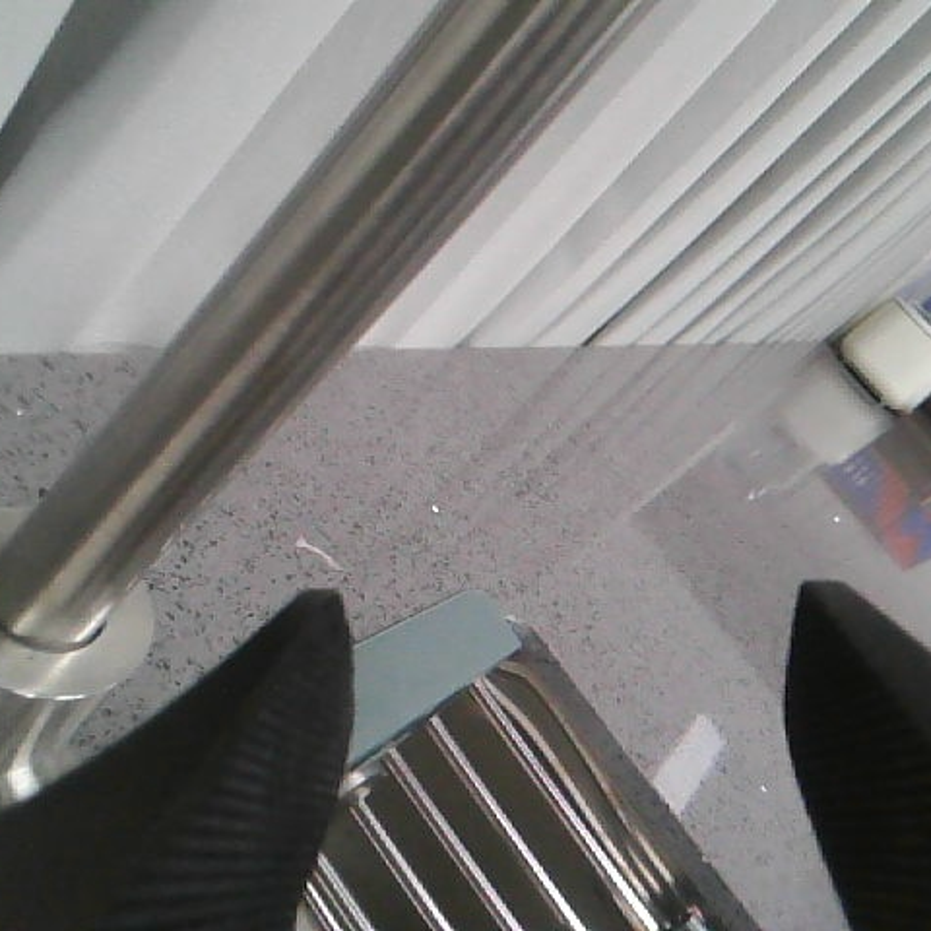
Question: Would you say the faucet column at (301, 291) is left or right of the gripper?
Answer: left

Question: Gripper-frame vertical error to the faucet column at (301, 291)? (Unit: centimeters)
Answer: up 3.8

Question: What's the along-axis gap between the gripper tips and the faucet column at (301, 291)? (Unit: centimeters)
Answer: 4.0

